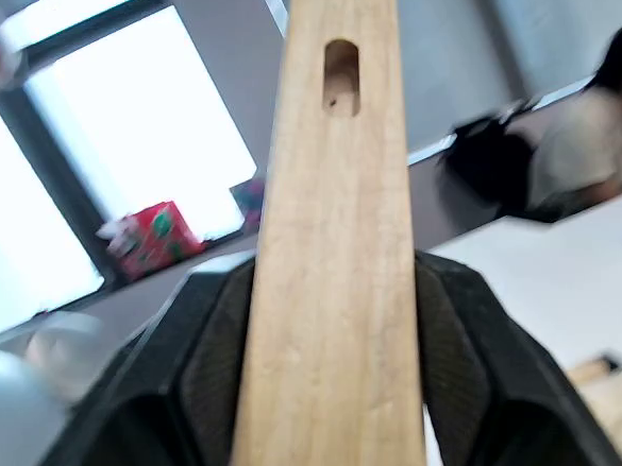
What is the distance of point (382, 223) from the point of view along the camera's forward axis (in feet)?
0.264

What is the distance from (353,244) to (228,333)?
3.5 centimetres

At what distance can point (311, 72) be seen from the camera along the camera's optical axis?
0.313 ft

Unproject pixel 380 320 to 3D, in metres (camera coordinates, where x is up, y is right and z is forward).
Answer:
(-0.020, 0.016, 0.072)

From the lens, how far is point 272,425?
0.064m

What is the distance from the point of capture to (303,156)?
0.088 meters

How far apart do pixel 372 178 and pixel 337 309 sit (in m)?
0.035

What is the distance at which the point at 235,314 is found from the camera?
0.070m

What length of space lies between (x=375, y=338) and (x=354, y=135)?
0.054 m

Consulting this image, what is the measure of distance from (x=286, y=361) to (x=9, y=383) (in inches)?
8.30

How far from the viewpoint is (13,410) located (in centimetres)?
17.6

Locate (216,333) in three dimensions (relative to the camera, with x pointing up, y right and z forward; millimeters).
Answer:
(-19, -18, 62)

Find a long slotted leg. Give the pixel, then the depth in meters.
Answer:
(341, 242), 0.079 meters

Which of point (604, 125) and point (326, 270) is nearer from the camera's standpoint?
point (326, 270)

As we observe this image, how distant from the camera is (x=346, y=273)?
76 millimetres

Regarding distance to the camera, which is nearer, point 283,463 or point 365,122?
point 283,463

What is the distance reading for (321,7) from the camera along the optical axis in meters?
0.100
